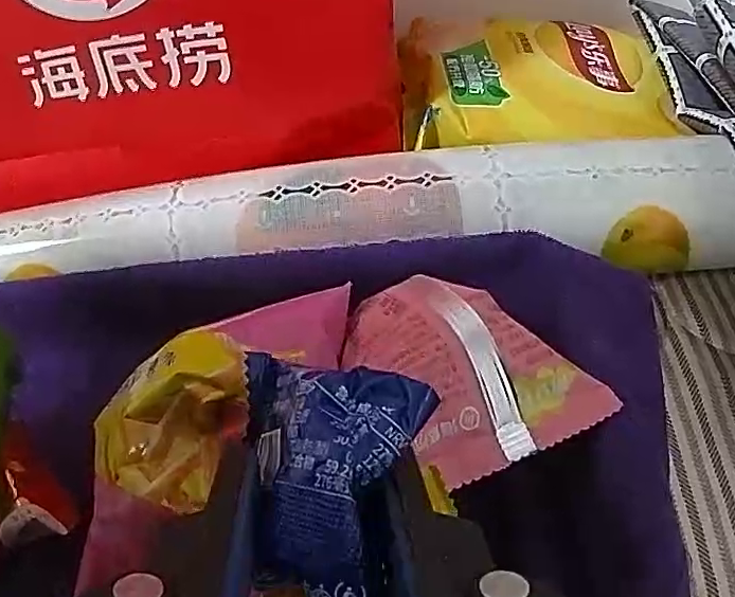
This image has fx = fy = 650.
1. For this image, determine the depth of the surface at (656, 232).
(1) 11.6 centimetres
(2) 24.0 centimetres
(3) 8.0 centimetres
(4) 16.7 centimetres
(2) 24.0 centimetres
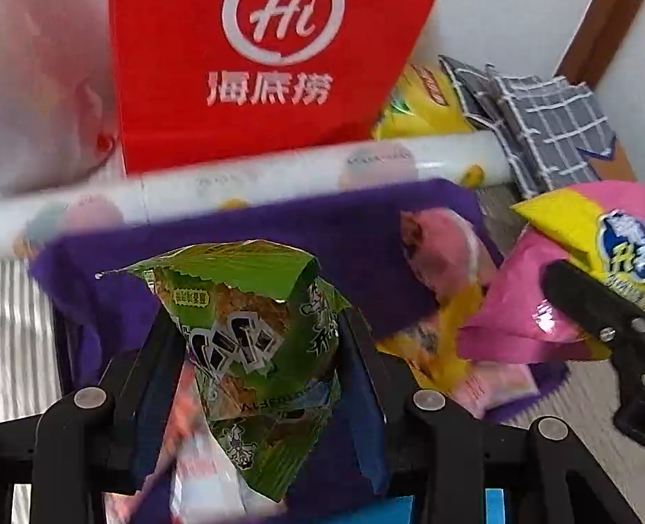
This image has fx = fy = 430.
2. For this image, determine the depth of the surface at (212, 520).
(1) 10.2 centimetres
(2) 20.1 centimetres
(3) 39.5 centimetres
(2) 20.1 centimetres
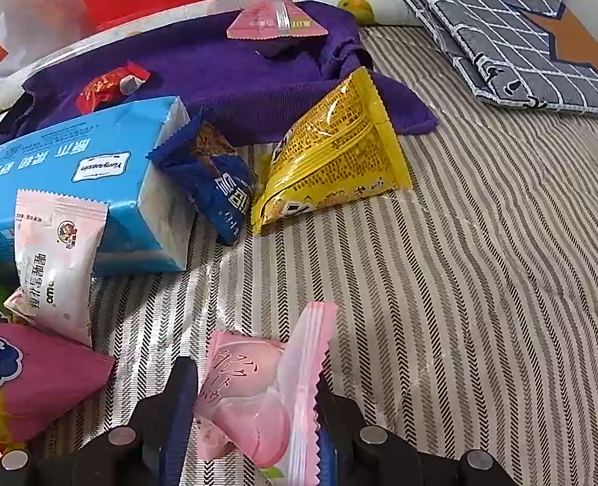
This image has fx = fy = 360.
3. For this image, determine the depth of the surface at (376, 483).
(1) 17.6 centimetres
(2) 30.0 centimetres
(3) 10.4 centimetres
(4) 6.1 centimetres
(4) 6.1 centimetres
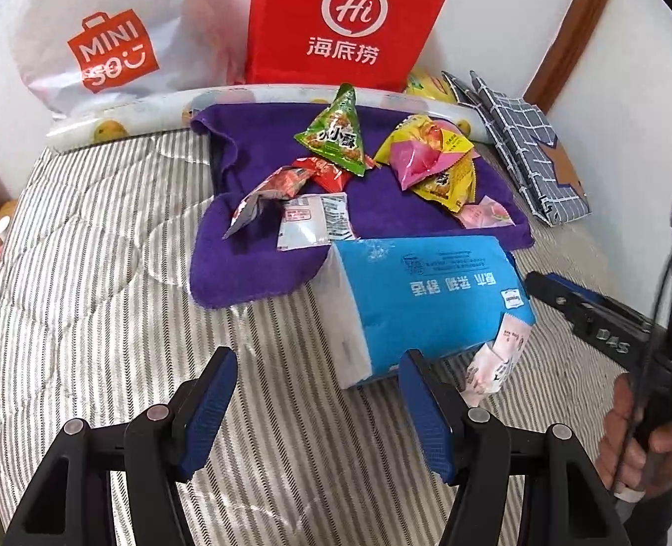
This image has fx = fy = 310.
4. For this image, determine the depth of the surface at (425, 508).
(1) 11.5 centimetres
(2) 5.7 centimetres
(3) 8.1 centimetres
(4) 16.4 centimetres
(4) 16.4 centimetres
